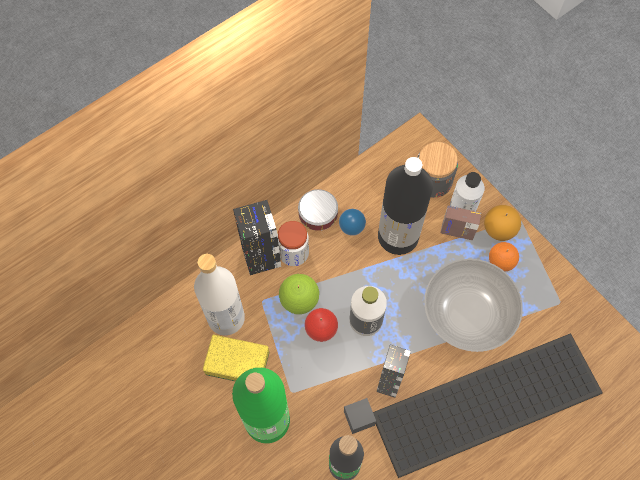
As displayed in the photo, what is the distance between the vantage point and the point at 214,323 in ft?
5.059

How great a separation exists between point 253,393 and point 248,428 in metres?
0.189

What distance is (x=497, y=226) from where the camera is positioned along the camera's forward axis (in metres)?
1.636

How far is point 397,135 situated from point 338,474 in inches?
30.17

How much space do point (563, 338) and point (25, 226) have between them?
1073mm

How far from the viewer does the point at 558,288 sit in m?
1.646

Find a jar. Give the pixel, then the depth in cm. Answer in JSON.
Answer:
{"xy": [439, 166], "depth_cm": 164.5}

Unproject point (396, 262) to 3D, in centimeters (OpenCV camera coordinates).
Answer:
(16.1, 4.7, 167.0)

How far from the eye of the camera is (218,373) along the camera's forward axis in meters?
1.538

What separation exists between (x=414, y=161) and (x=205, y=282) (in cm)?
42.7

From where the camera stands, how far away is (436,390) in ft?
5.075

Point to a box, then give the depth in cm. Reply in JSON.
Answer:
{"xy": [258, 237], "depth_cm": 150.2}

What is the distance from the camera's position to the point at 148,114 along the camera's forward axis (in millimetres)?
1501

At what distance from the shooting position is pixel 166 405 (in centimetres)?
155.0

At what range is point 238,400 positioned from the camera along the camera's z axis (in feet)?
4.278

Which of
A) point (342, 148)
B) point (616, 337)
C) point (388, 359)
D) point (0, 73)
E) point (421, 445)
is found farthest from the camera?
point (0, 73)

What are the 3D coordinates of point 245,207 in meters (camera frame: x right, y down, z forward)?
(-0.142, -0.062, 1.514)

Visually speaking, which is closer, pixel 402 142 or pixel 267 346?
pixel 267 346
